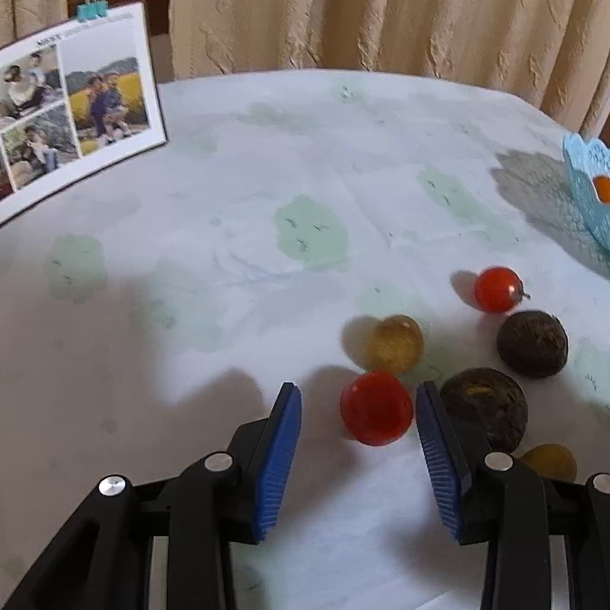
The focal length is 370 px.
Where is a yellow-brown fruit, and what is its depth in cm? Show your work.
Pixel: (395, 343)
Opposite edges: (367, 338), (424, 350)
Apparent size = sqrt((424 - 367)^2 + (350 - 338)^2) = 58 px
Actual size ≈ 2.5 cm
Distance from the camera = focal length * actual size / apparent size = 370 * 2.5 / 58 = 15.9 cm
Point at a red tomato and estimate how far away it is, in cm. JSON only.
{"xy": [376, 407], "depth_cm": 12.9}
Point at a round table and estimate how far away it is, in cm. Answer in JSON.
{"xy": [243, 191], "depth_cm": 24.0}
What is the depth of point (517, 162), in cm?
34.8
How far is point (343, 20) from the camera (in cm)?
52.3
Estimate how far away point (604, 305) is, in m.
0.221
